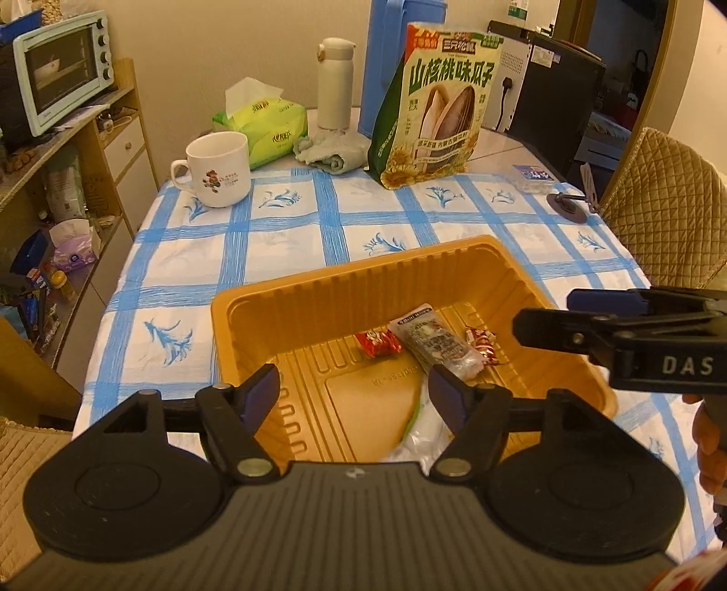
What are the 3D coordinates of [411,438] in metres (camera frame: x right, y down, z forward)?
(0.039, 0.104, 0.217)

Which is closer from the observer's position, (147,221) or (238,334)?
(238,334)

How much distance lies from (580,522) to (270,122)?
562mm

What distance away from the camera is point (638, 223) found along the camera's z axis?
70.3 cm

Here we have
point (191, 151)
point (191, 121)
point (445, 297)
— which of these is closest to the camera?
point (445, 297)

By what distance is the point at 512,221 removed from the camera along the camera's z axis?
1.538ft

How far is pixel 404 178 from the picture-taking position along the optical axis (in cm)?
49.1

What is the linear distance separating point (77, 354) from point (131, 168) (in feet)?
2.154

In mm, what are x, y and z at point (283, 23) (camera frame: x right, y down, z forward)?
(-228, -841, 821)

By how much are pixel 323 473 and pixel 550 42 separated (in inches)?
42.10

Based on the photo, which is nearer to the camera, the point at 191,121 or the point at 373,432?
the point at 373,432

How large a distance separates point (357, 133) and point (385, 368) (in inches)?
17.04

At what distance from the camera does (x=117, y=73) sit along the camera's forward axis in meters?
0.776

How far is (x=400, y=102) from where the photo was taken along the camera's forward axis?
1.225ft

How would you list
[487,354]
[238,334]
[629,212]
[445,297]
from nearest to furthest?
[238,334] → [487,354] → [445,297] → [629,212]

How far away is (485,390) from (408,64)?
1.252 feet

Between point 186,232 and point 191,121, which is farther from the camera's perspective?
point 191,121

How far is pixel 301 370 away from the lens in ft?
0.934

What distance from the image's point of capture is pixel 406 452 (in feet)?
0.679

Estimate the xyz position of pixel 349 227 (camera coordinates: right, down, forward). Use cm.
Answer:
(-0.7, -7.5, 42.0)

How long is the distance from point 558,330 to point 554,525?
0.398 feet

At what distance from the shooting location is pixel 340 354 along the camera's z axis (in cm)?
29.8

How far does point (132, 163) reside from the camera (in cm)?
94.1
